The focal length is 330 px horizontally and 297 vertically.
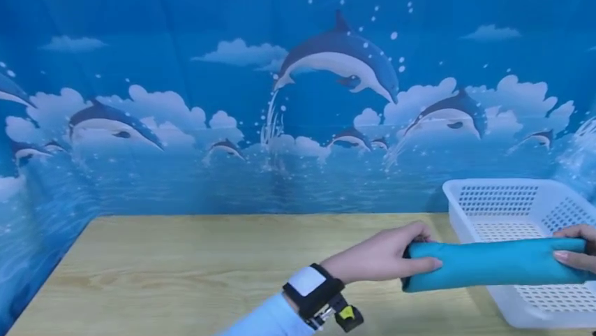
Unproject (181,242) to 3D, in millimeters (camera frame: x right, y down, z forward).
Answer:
(-239, 171, 670)

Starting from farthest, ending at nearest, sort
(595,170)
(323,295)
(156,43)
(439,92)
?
(595,170) → (439,92) → (156,43) → (323,295)

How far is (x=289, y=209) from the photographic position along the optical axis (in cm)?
73.8

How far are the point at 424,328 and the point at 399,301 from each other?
2.48 inches

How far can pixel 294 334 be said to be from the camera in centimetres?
34.0

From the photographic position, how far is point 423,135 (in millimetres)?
610

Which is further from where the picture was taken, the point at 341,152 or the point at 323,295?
the point at 341,152

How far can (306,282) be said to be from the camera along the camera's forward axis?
14.00 inches

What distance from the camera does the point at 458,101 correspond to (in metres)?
0.57

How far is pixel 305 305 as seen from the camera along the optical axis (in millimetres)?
347

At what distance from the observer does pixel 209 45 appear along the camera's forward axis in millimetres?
480

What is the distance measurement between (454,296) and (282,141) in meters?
0.43

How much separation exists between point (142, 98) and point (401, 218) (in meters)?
0.58

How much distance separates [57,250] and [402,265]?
2.287 feet

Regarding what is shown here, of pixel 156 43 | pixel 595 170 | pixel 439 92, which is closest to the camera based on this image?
pixel 156 43

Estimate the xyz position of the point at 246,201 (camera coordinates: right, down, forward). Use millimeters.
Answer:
(-114, 83, 728)

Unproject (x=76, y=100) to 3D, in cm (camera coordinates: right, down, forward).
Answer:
(-35.0, -11.6, 53.7)

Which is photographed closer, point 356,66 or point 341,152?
point 356,66

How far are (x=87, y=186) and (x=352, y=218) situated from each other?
1.839 ft

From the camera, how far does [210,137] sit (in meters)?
0.59

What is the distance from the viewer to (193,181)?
2.189 ft

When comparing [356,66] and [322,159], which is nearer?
[356,66]

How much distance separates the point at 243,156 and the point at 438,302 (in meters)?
0.45
